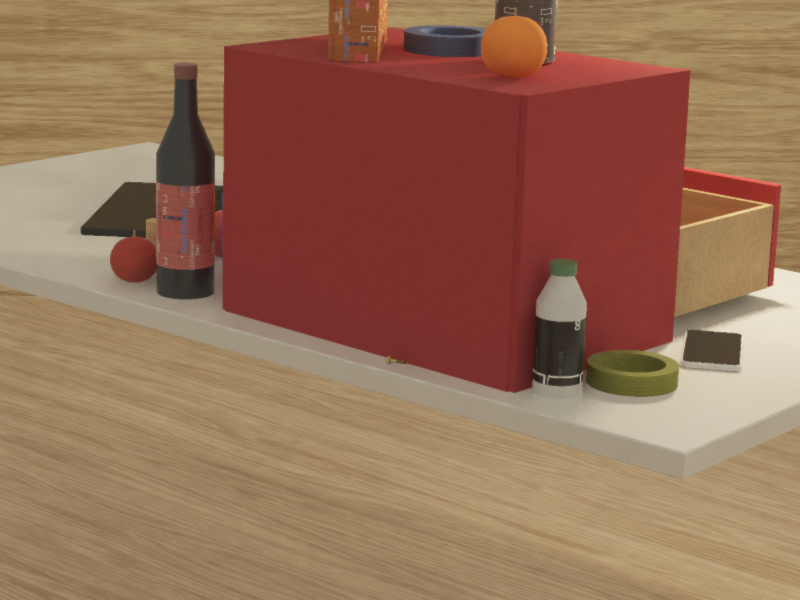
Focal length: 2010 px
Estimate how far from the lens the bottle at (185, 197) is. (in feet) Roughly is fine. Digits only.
8

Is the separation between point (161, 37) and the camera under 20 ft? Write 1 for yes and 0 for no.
1

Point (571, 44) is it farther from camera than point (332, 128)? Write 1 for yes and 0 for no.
1

